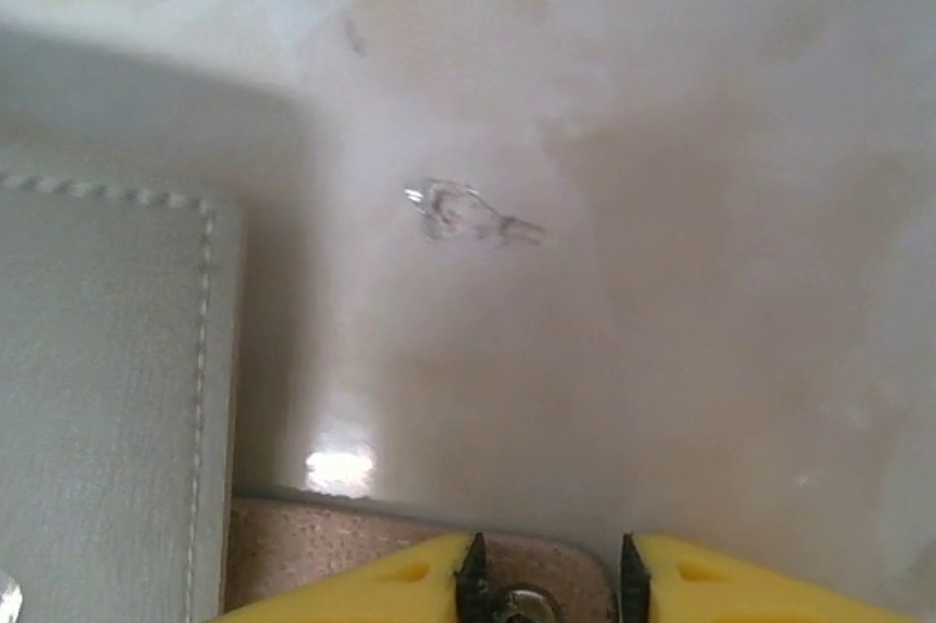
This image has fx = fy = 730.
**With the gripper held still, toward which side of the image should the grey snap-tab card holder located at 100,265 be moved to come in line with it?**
Right

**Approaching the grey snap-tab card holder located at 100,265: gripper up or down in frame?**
Up

